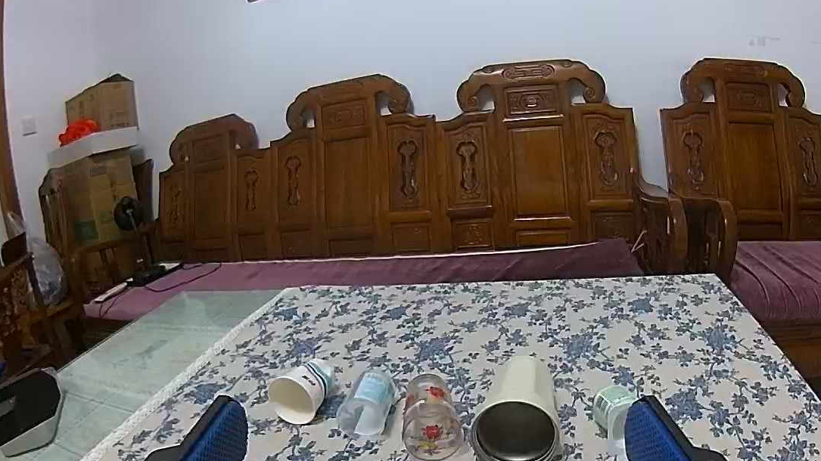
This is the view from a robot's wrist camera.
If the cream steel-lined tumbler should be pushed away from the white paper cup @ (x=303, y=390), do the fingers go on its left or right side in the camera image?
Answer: left
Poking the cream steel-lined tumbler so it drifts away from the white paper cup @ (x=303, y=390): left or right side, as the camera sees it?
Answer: left
